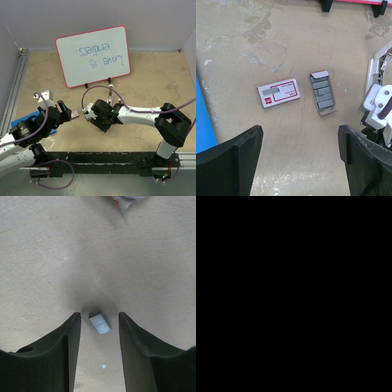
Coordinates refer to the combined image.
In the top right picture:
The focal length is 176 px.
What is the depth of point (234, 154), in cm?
9.3
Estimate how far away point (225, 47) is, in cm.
29.0
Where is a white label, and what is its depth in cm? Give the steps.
Pixel: (280, 94)
Edges: (260, 97), (297, 86)
Size in the image = sqrt((297 - 260)**2 + (97 - 86)**2) = 39 px
Physical size ~ 6.8 cm
Distance from the camera = focal length * physical size / size in the image = 176 * 6.8 / 39 = 30.7 cm
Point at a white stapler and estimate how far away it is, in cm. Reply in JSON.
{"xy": [391, 53], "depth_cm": 36.7}
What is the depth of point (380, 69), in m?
0.380
